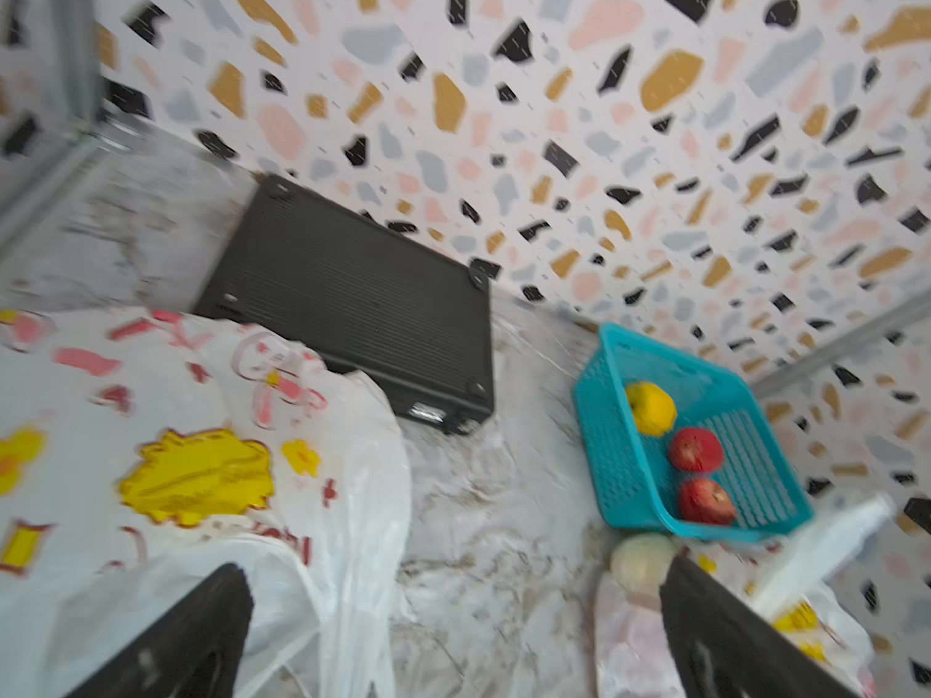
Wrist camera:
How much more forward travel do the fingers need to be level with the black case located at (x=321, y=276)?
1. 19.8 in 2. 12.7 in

2

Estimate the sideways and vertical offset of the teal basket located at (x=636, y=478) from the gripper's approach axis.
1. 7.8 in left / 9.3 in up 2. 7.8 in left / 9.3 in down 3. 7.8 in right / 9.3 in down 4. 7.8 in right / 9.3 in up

3

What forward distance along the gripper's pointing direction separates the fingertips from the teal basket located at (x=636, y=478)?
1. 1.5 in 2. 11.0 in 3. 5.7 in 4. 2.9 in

2

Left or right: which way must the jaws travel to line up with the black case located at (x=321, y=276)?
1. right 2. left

2

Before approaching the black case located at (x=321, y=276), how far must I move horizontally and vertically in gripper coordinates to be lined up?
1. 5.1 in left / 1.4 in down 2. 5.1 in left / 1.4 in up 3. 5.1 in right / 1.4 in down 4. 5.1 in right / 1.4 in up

1

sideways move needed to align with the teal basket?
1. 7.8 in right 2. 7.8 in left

1

